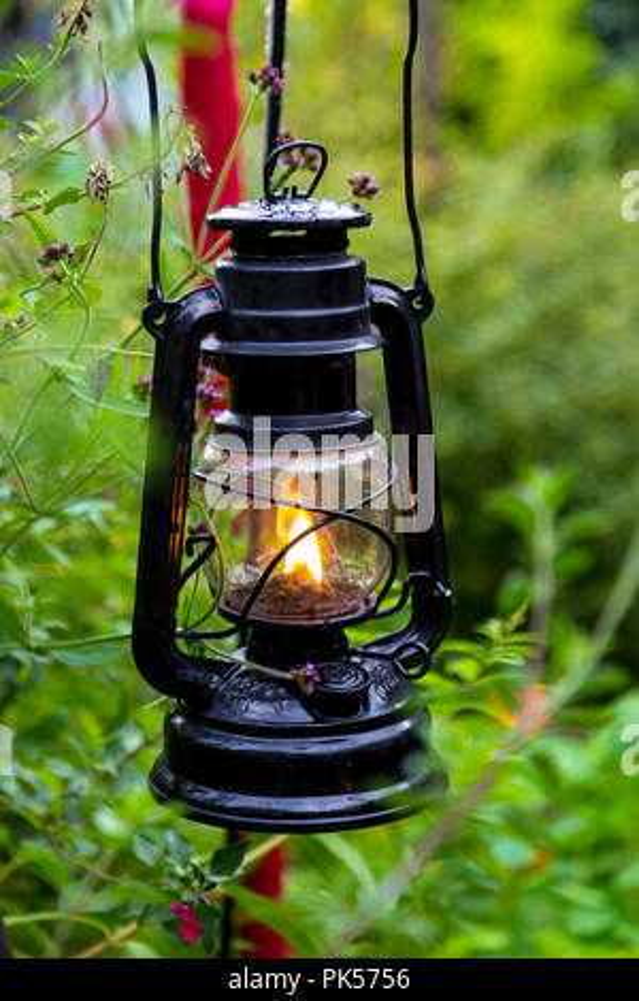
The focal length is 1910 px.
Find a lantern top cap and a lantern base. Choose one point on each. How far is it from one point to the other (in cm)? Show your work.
Lantern top cap: pixel (290, 216), depth ≈ 77.9 cm
Lantern base: pixel (301, 752), depth ≈ 78.6 cm
Difference in the image plane ≈ 22.0 cm
Depth difference = 78.6 − 77.9 = 0.7 cm
Distance = √(difference in the image plane² + depth difference²) = √(22.0² + 0.7²) = 22.0 cm
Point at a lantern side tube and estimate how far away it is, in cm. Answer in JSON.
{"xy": [171, 495], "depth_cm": 77.6}
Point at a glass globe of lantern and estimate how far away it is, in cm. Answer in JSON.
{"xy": [288, 531], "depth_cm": 81.6}
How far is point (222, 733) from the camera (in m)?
0.799
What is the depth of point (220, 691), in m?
0.813
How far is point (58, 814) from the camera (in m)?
1.007
